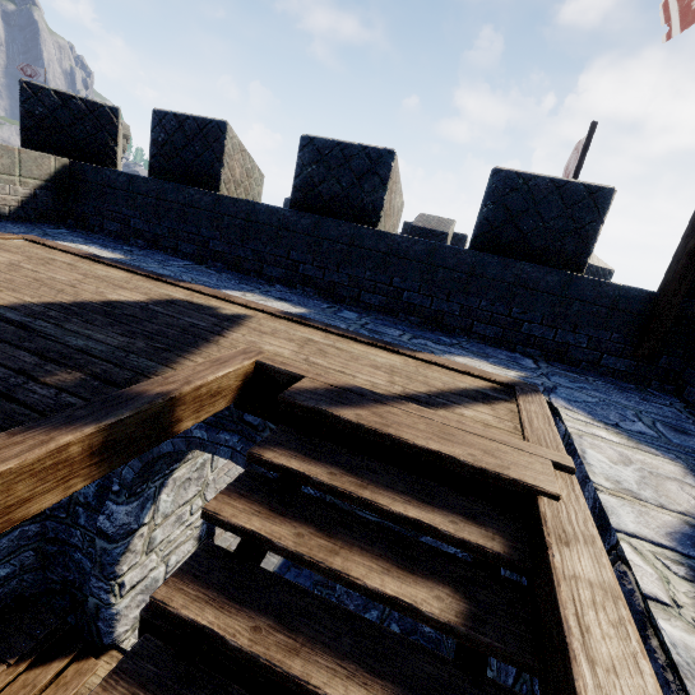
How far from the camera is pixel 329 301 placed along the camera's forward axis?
5.41m

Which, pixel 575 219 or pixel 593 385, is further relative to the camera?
pixel 575 219

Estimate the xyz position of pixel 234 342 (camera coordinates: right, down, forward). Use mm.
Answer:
(-839, -36, 3013)

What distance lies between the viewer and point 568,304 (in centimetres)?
470

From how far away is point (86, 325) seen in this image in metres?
2.68

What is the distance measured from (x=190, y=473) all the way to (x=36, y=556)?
8.26ft

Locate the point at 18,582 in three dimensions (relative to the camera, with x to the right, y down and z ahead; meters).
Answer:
(-5.03, 3.59, 6.09)

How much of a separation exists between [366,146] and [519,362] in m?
3.33

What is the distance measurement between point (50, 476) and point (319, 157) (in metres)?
5.18

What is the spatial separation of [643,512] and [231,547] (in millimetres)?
7924

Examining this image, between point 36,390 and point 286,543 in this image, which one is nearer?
point 286,543

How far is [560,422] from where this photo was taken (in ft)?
9.90

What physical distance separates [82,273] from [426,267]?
3766mm

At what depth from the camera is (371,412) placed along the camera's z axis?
7.17 feet

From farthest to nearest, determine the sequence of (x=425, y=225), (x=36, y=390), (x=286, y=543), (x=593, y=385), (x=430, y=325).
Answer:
(x=425, y=225) → (x=430, y=325) → (x=593, y=385) → (x=36, y=390) → (x=286, y=543)

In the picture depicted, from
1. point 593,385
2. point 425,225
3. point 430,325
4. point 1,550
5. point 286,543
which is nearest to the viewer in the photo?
point 286,543

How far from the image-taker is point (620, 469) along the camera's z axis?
2.36 metres

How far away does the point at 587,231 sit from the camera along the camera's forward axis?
4747 mm

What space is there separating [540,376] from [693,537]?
2.29 meters

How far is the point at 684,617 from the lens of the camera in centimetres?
135

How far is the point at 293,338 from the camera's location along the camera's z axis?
344cm

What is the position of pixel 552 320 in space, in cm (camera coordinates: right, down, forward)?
(240, -31, 479)
